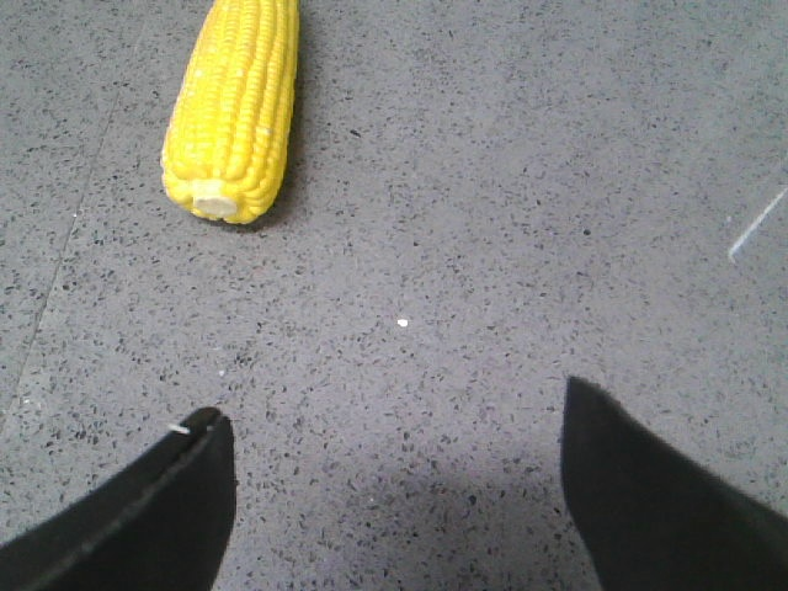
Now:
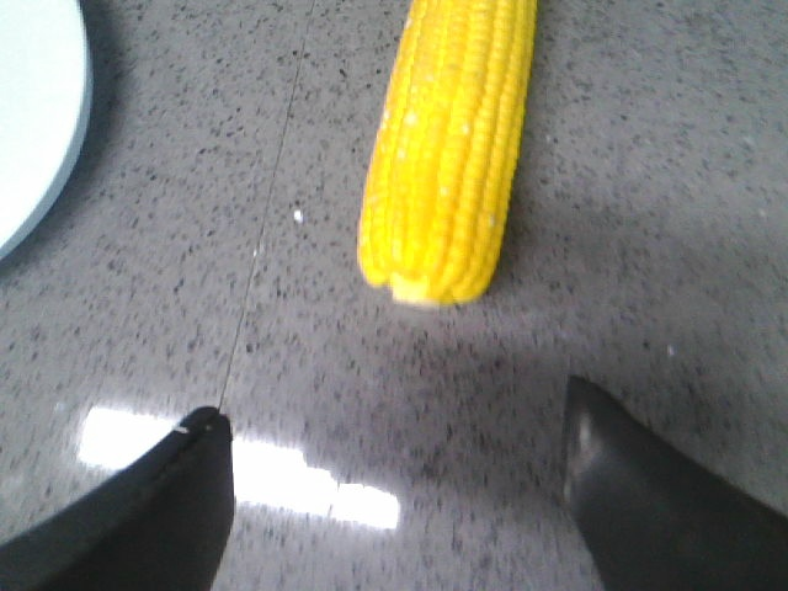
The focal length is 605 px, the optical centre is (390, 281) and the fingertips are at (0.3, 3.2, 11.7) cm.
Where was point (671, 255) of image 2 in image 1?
[425, 185]
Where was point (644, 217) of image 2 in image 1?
[401, 164]
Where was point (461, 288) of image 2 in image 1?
[252, 190]
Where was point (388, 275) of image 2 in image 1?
[187, 182]
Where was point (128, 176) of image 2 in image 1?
out of view
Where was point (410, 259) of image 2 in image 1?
[201, 154]
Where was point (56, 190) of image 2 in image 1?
out of view
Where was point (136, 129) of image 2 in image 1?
out of view
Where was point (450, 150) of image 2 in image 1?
[229, 85]
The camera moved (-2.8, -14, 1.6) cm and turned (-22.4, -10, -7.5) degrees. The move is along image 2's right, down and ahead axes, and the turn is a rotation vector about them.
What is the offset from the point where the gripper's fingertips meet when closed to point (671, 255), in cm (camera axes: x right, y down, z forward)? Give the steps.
In image 1: (425, 185)
Lens distortion: small
Without the rotation = (425, 185) rotated by (22.4, 10, 7.5) degrees = (581, -81)
Disparity in y = -81 - 255 = -336 px
Pixels from centre = -81 - 281 = -362 px
Depth = (focal length · move down - pixels from centre · move ahead) / disparity = (605 · (-14) - (-362) · 1.6) / (-336) = (-8470 - (-579.2)) / (-336) = -7890.8 / (-336) = 23.5 cm
Right of the camera = (x - centre x) · depth / focal length = (671 - 390) · 23.5 / 605 = 10.9 cm
Down from the camera = (y - centre y) · depth / focal length = (255 - 281) · 23.5 / 605 = -1.0 cm
From the fingertips = (right, down, depth) - fingertips = (10.9, -1.0, 23.5) - (0.3, 3.2, 11.7) = (10.6, -4.2, 11.8) cm
Between the fingers? no
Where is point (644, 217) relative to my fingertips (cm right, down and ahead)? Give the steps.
In image 1: (401, 164)
Lens distortion: small
Without the rotation = (401, 164) rotated by (22.4, 10, 7.5) degrees = (557, -112)
Disparity in y = -112 - 217 = -329 px
Pixels from centre = -112 - 281 = -393 px
Depth = (focal length · move down - pixels from centre · move ahead) / disparity = (605 · (-14) - (-393) · 1.6) / (-329) = (-8470 - (-628.8)) / (-329) = -7841.2 / (-329) = 23.8 cm
Right of the camera = (x - centre x) · depth / focal length = (644 - 390) · 23.8 / 605 = 10.0 cm
Down from the camera = (y - centre y) · depth / focal length = (217 - 281) · 23.8 / 605 = -2.5 cm
From the fingertips = (right, down, depth) - fingertips = (10.0, -2.5, 23.8) - (0.3, 3.2, 11.7) = (9.7, -5.7, 12.1) cm
Between the fingers? no
